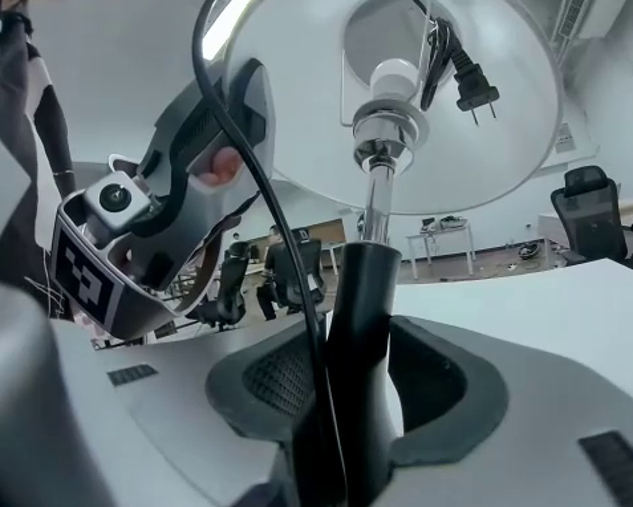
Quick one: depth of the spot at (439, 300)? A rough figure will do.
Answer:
0.5 m
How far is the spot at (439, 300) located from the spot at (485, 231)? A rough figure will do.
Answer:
3.7 m
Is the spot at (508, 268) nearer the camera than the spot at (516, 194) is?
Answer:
Yes
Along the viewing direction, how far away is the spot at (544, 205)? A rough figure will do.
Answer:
2.0 m
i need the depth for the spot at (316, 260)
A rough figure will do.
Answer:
2.1 m
